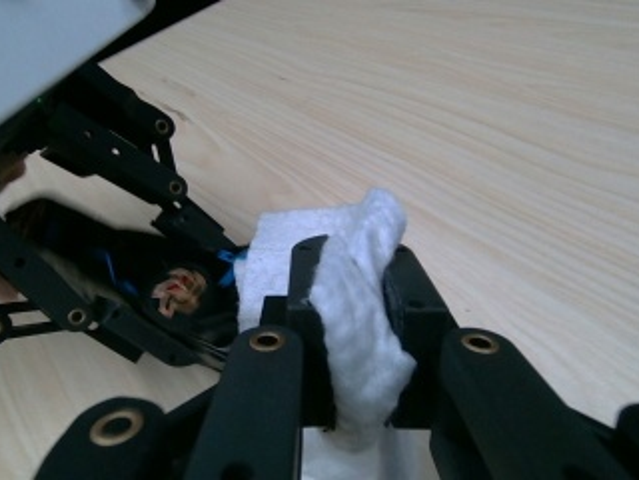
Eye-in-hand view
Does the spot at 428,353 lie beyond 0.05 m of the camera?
yep
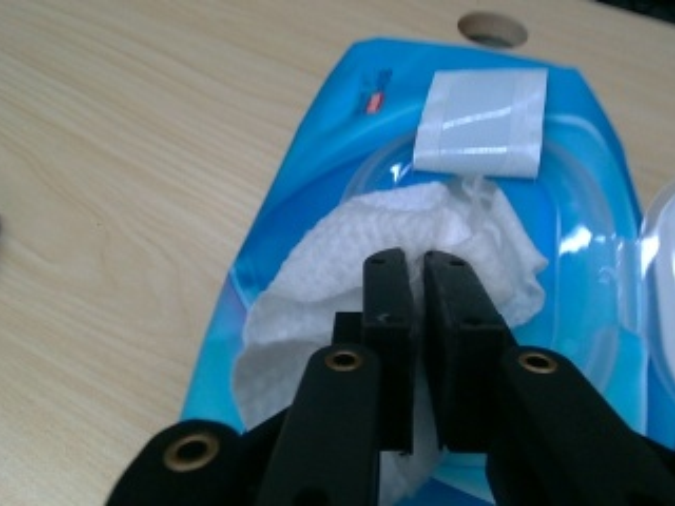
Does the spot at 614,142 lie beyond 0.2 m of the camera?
nope
